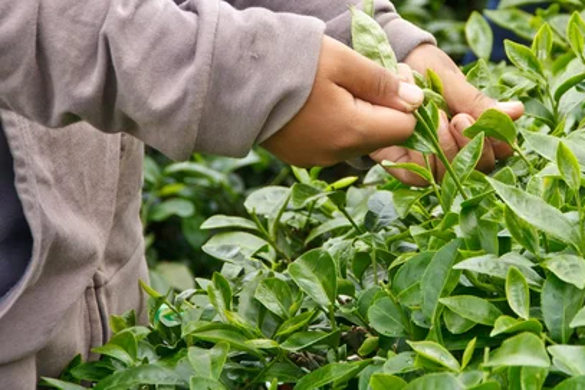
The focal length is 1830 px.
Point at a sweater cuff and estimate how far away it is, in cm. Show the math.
Location: (256, 76)
Edge pixels: (216, 153), (289, 15)
Size in pixels = sqrt((289 - 216)**2 + (153 - 15)**2) = 156 px
Physical size ~ 12.2 cm
Distance = focal length * physical size / size in pixels = 1830 * 12.2 / 156 = 143.1 cm
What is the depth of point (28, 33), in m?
1.397
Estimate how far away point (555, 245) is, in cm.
146.1
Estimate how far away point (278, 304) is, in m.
1.570
